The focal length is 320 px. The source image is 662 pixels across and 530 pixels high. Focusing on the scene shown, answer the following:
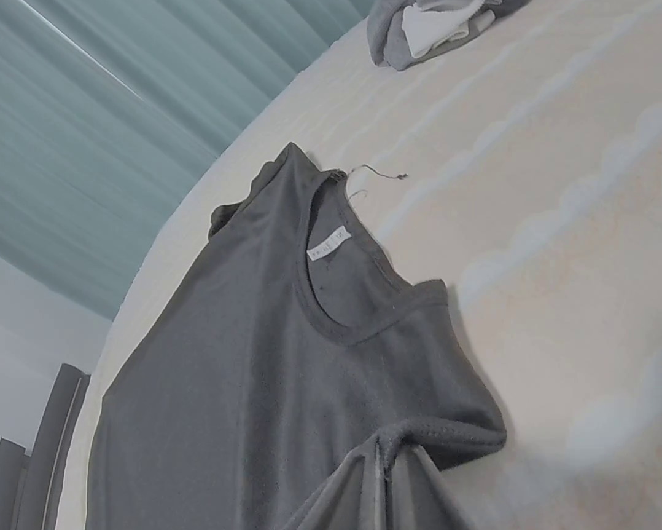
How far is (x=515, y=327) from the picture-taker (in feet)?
0.346

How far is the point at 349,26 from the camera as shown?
128.2cm

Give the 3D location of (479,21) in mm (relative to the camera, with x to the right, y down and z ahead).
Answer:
(144, -254, 259)

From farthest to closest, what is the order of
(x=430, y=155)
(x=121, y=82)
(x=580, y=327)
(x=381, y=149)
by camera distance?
(x=121, y=82), (x=381, y=149), (x=430, y=155), (x=580, y=327)

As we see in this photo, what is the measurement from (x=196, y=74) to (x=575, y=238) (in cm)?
173.1

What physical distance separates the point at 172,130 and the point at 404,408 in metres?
1.833

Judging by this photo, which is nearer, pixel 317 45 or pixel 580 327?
pixel 580 327

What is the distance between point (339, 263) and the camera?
202 millimetres

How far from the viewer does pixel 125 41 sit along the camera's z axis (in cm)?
121.2

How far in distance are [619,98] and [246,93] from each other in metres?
1.640

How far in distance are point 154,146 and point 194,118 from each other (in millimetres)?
281

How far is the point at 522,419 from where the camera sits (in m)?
0.086

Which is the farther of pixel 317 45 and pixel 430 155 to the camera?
pixel 317 45

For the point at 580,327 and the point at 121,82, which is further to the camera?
the point at 121,82

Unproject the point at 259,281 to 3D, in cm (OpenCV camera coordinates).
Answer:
(-5.6, 1.3, 24.9)

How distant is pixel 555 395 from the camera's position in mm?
82

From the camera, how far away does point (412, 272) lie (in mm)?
159

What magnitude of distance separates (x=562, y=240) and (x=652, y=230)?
0.036m

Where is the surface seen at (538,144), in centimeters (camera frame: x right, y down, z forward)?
(10.8, -6.6, 14.2)

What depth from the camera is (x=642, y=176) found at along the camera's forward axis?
91 mm

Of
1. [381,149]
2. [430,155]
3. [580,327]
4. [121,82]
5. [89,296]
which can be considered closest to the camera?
[580,327]

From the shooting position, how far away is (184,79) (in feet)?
4.526

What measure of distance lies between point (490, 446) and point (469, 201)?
0.119 m
